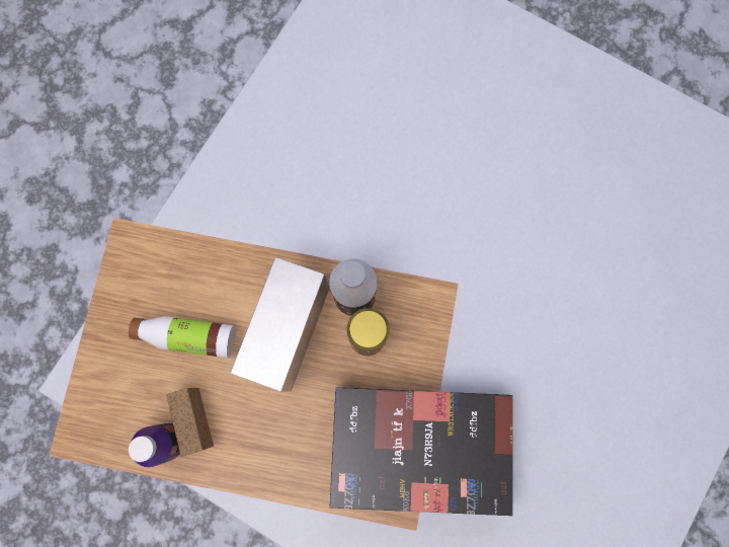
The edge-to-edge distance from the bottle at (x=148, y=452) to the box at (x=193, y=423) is 0.006 m.
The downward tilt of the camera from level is 80 degrees.
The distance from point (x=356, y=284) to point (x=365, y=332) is 0.076 m.
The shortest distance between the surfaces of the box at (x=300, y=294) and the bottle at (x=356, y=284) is 0.009 m.
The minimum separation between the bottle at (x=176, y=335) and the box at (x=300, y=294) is 0.029 m.
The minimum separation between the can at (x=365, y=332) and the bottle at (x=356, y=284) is 0.006 m.
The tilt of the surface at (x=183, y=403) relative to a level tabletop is 1 degree.
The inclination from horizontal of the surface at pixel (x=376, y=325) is 0 degrees.
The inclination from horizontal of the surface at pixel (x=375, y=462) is 0 degrees.
